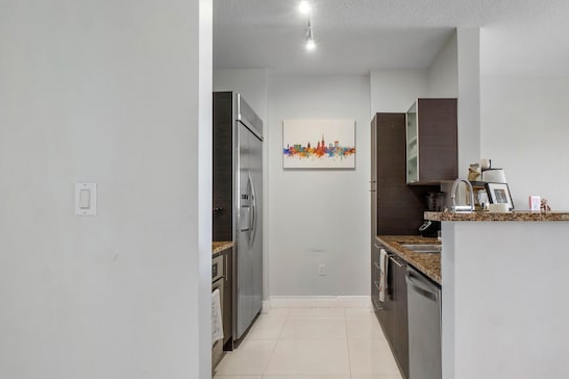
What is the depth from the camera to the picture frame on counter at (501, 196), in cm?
314.1
